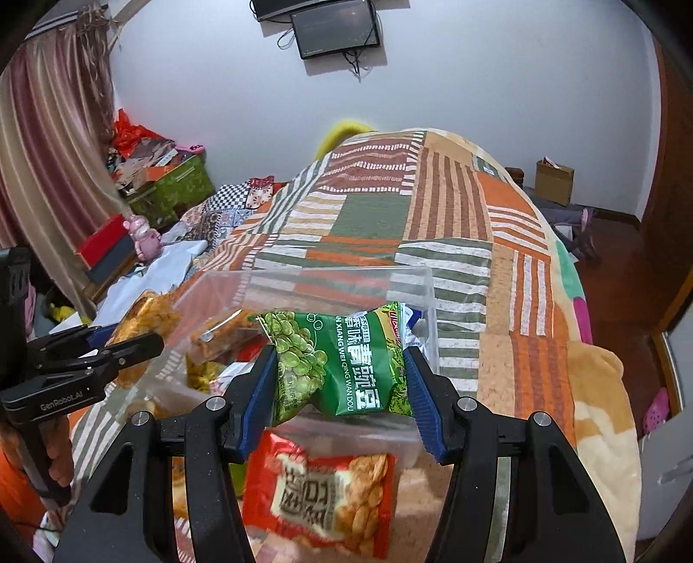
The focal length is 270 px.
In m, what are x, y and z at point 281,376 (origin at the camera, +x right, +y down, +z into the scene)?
(-0.023, 0.036, 0.103)

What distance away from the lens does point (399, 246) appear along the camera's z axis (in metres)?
0.338

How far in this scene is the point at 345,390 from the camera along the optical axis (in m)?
0.105

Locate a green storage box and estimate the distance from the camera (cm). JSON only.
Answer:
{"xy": [182, 186], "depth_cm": 133.5}

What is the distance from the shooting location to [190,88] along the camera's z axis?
112.8cm

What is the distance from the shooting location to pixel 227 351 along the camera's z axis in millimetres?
212

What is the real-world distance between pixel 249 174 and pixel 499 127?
1512mm

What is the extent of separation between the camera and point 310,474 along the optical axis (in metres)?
0.135

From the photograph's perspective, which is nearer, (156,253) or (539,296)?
(539,296)

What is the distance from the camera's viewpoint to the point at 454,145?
0.510 m

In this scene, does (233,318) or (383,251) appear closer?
(233,318)

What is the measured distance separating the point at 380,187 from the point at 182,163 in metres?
1.487

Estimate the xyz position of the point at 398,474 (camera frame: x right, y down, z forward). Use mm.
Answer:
(42, 132, 153)

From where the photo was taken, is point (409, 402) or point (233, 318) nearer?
point (409, 402)

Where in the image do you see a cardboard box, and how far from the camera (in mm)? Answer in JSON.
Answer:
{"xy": [555, 180], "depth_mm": 859}

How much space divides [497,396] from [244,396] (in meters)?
0.196

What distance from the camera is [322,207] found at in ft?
1.429

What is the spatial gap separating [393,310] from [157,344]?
159mm

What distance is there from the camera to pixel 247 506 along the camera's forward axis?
0.135 m
